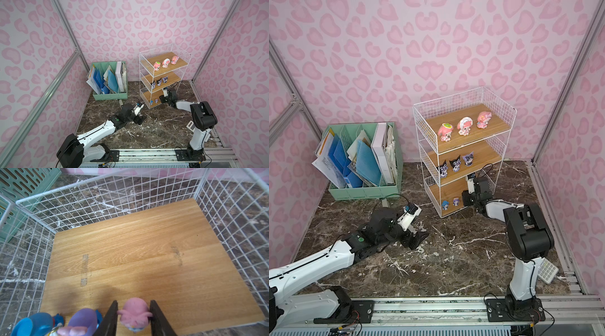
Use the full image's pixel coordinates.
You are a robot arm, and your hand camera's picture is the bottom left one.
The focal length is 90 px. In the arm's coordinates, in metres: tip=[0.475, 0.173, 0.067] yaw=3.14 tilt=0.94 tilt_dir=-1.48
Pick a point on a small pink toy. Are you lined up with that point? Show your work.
Small pink toy: pixel (135, 313)
Spot straight below the gripper: (134, 306)
Error right in the image ≈ 0.002 m
Error up in the image ≈ -0.006 m
Image right, in the arm's axes = (cos(yaw), sin(yaw)) = (cos(3.14), sin(3.14)) = (-1.000, 0.002)
Image up, in the arm's axes = (-sin(yaw), cos(yaw)) = (-0.002, -1.000)
Move = error right * image right + error up * image up = 0.002 * (-1.000, 0.002) + (-0.006) * (-0.002, -1.000) = (-0.002, 0.006) m
New position = tip + move = (0.475, 0.173) + (-0.002, 0.006) = (0.473, 0.179) m
Length of the move = sqrt((-0.002)^2 + 0.006^2) = 0.006 m
Lined up (within 0.02 m)? 0.006 < 0.02, so yes
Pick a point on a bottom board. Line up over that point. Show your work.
Bottom board: pixel (131, 248)
Spot straight below the gripper: (134, 306)
Error right in the image ≈ -0.010 m
Error up in the image ≈ 0.080 m
Image right, in the arm's axes = (cos(yaw), sin(yaw)) = (cos(3.14), sin(3.14)) = (-1.000, 0.002)
Image up, in the arm's axes = (-sin(yaw), cos(yaw)) = (-0.002, -1.000)
Move = error right * image right + error up * image up = -0.010 * (-1.000, 0.002) + 0.080 * (-0.002, -1.000) = (0.010, -0.080) m
New position = tip + move = (0.475, 0.173) + (0.010, -0.080) = (0.485, 0.093) m
Length of the move = sqrt(0.010^2 + (-0.080)^2) = 0.081 m
Lined up before moving (within 0.02 m)? 0.081 >= 0.02, so no
